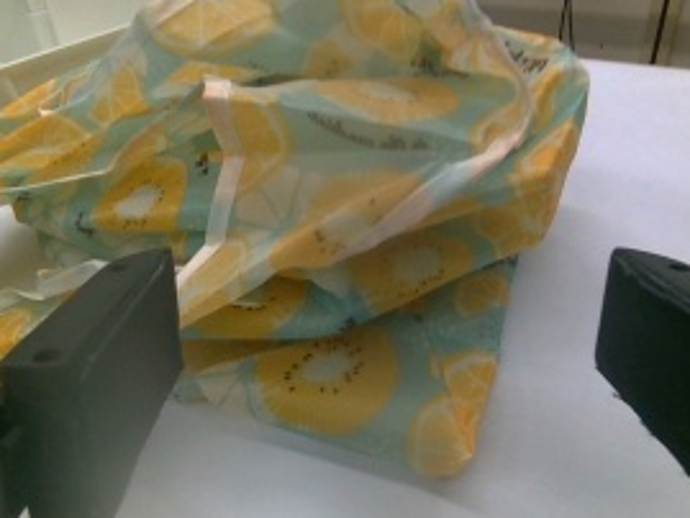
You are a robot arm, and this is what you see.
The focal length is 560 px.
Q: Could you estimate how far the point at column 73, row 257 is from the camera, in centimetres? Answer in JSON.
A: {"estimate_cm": 24}
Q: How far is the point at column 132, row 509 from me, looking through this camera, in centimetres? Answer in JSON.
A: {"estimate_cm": 18}
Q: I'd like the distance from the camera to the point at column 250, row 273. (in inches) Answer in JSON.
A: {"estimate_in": 6}
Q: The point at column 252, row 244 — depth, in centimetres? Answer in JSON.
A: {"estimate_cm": 17}
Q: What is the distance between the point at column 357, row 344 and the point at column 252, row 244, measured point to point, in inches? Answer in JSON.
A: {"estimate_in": 2}
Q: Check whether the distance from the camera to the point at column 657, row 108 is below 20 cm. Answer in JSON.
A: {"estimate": false}
